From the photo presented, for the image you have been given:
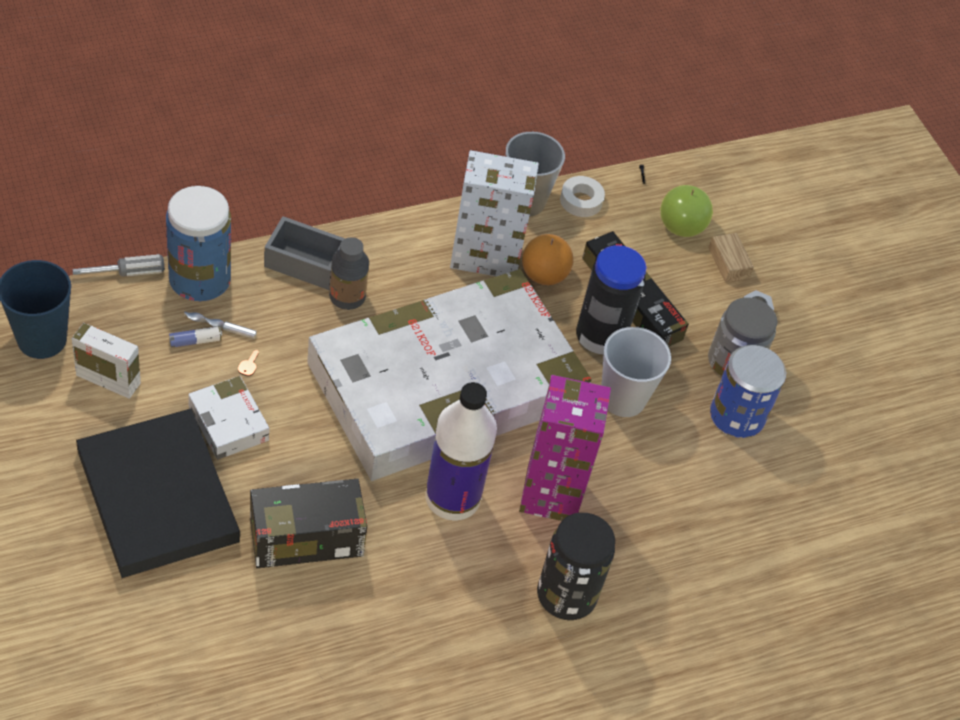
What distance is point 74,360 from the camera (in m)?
2.06

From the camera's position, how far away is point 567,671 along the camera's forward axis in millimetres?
1927

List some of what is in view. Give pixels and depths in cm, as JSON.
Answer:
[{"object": "box", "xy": [106, 360], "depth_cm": 203.3}]

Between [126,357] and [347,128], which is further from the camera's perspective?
[347,128]

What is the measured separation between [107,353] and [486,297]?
1.607 feet

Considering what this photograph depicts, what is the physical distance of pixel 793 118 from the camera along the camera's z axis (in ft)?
11.73

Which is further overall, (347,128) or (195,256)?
(347,128)

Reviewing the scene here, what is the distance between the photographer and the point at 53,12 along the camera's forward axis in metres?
3.50

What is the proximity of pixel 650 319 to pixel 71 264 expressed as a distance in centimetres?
134.2

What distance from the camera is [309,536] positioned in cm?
192.2

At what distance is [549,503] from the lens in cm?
202.2

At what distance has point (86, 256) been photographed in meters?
3.12

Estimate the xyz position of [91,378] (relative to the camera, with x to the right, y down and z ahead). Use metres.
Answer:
(-0.485, 0.023, 2.080)

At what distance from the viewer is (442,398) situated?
2.07 metres

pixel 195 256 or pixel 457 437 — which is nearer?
pixel 457 437

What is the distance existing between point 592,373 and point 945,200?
0.65m

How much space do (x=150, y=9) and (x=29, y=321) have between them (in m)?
1.68

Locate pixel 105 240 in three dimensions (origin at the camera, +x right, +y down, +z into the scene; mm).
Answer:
(-708, -226, 3151)
